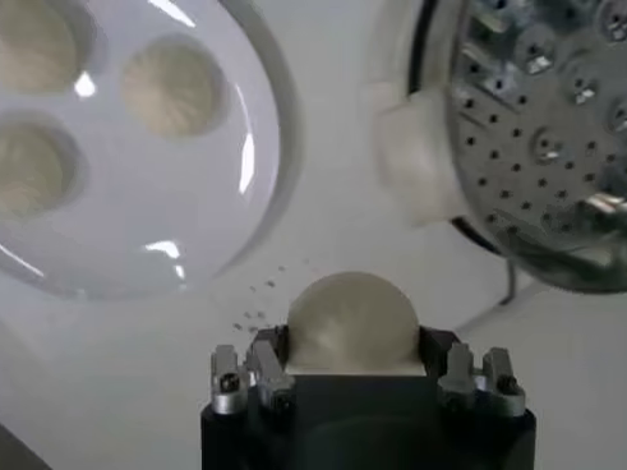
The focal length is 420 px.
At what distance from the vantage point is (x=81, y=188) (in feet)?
1.36

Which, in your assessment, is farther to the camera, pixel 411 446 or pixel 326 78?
pixel 326 78

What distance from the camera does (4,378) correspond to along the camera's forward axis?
0.47 m

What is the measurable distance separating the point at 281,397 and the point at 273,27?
33.9cm

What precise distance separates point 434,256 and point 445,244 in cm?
1.7

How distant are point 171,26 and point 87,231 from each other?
0.22m

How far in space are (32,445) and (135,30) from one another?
0.49 metres

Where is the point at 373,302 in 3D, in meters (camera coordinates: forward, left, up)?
(0.225, -0.033, -0.036)

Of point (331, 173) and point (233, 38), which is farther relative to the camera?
point (331, 173)

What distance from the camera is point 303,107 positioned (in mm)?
402

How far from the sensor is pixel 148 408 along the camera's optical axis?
1.658ft

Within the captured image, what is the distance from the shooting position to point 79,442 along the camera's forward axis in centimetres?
51.8

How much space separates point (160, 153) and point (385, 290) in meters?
0.29

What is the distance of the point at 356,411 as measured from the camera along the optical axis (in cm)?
14.0

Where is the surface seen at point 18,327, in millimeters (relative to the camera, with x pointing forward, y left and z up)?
(455, 312, -98)

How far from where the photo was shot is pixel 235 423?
13.8 centimetres

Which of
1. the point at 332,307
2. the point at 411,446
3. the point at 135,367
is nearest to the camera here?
the point at 411,446

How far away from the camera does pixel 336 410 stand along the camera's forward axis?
14.1 cm

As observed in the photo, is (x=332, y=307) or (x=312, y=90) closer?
(x=332, y=307)

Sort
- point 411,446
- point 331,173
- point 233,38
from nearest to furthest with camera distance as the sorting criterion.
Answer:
1. point 411,446
2. point 233,38
3. point 331,173

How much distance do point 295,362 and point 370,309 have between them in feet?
0.16

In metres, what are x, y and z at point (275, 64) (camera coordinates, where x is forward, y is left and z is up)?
(0.389, 0.035, 0.157)

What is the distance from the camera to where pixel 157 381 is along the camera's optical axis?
1.623ft
